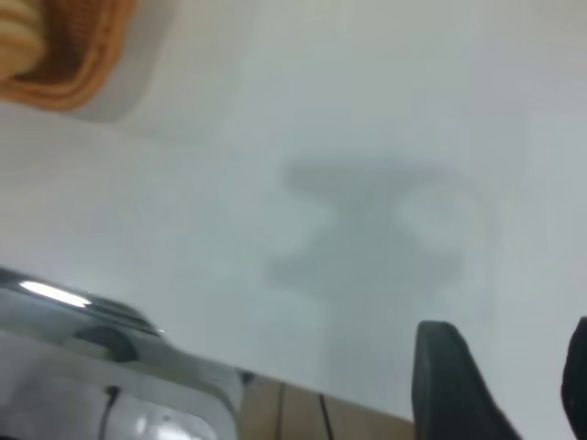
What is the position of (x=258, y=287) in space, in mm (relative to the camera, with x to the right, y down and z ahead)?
(-26, 53, 467)

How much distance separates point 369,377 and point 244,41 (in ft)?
0.97

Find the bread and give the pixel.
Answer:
[18, 41]

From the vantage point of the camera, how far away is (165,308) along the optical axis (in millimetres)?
466

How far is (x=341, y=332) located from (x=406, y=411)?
89mm

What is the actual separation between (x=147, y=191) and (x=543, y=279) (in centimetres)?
33.9

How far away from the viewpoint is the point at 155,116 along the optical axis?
449mm

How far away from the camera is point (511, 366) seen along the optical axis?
0.48 meters

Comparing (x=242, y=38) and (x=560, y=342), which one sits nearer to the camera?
(x=242, y=38)

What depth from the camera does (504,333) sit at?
1.569ft

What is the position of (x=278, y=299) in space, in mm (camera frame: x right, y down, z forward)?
(-9, 63, 469)

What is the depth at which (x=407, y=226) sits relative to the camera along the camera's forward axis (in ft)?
1.53

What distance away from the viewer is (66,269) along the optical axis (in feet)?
1.51

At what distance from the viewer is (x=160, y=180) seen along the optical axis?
0.46m

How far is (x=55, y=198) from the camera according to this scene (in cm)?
45.3

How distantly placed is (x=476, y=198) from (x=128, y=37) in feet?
1.01
